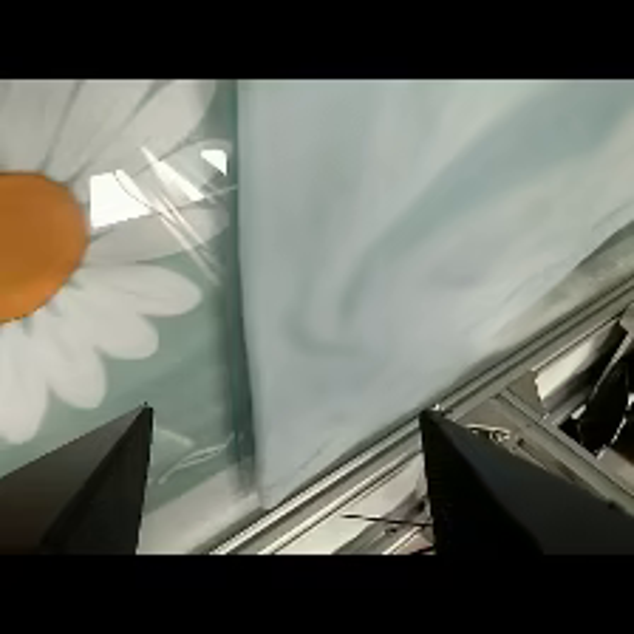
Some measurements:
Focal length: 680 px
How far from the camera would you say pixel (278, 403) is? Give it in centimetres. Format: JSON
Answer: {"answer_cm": 27.3}
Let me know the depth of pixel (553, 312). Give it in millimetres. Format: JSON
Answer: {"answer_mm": 444}
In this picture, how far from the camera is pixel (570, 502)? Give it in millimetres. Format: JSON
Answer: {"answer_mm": 81}
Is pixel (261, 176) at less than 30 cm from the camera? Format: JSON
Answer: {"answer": true}
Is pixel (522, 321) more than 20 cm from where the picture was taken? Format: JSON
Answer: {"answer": true}
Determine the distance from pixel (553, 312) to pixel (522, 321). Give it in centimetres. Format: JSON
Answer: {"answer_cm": 4.5}
